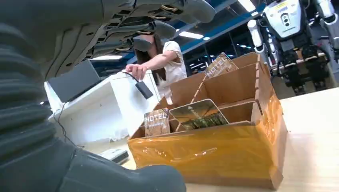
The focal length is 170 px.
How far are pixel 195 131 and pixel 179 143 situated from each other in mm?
31

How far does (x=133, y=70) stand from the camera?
24.67 inches

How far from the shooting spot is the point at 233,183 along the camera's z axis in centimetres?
18.8

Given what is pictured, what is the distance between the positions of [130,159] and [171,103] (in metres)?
0.161

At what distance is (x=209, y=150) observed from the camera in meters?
0.188

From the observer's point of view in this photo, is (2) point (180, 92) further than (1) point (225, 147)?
Yes

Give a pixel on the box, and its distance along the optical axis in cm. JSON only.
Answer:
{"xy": [211, 156], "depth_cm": 19.0}

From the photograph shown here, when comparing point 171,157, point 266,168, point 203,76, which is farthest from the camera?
point 203,76

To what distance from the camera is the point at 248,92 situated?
275 mm

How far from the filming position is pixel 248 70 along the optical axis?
10.44 inches

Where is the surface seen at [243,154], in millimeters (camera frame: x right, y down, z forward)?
(68, 55, 169)

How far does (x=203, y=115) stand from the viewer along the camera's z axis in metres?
0.176

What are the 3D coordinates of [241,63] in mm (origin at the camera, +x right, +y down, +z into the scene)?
(121, -64, 308)

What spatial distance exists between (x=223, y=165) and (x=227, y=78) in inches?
5.90

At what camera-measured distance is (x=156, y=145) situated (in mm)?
236

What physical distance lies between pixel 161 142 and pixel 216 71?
0.171 metres

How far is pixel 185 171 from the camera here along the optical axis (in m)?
0.221
